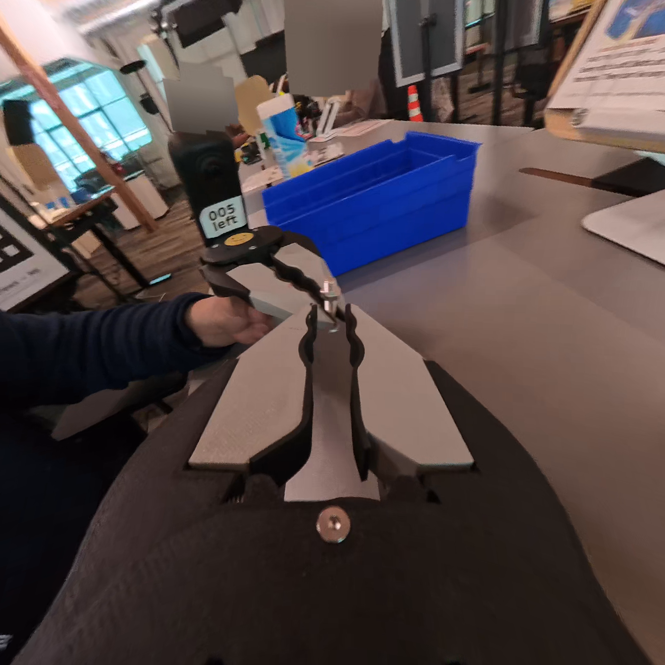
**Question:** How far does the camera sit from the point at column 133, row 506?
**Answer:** 0.056 metres

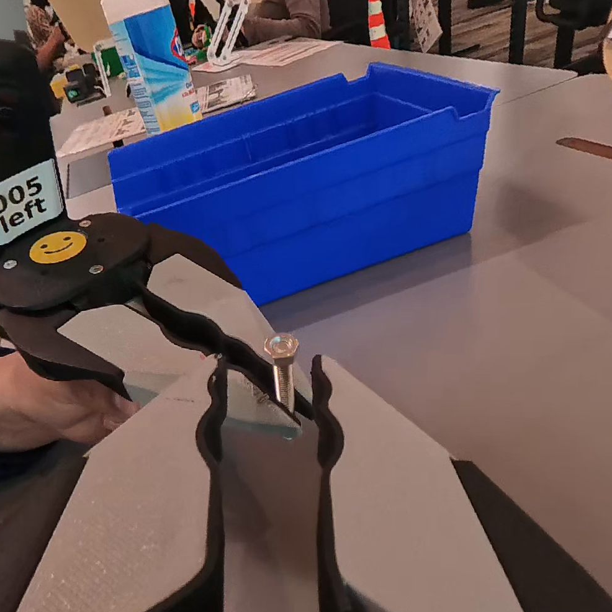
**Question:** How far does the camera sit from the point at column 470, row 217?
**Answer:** 0.438 metres

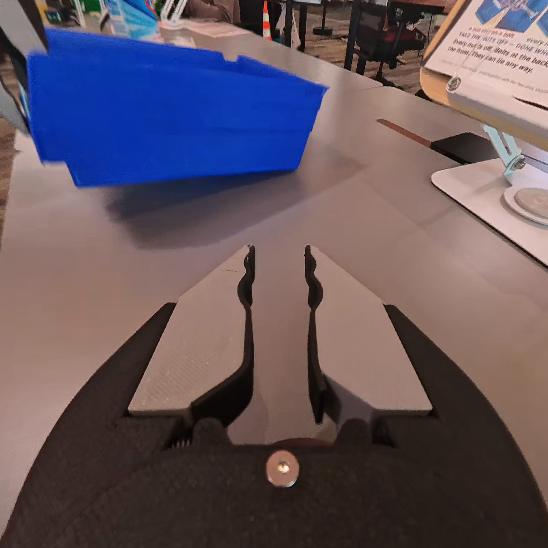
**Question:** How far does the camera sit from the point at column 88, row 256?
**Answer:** 0.289 metres

